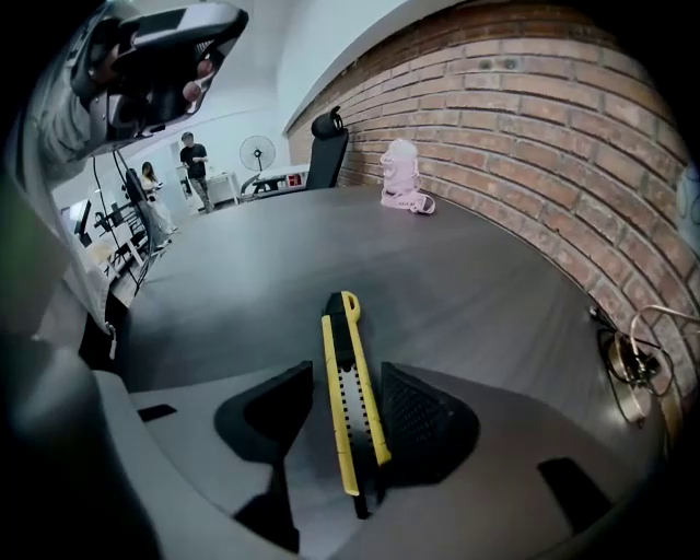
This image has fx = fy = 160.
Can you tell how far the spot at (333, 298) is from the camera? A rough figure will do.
The range from the camera to the spot at (333, 298) is 0.14 m.

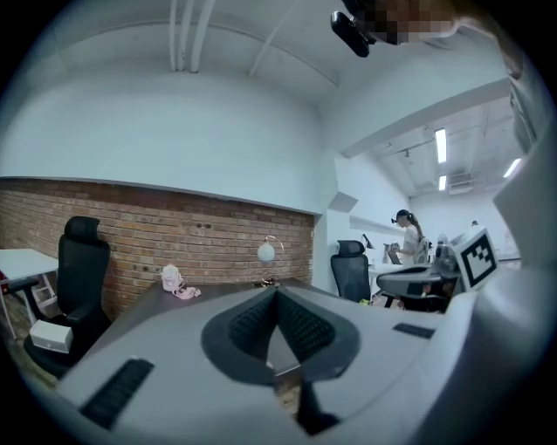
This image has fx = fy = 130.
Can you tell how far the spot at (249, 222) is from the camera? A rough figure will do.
The range from the camera to the spot at (249, 222) is 1.10 m.

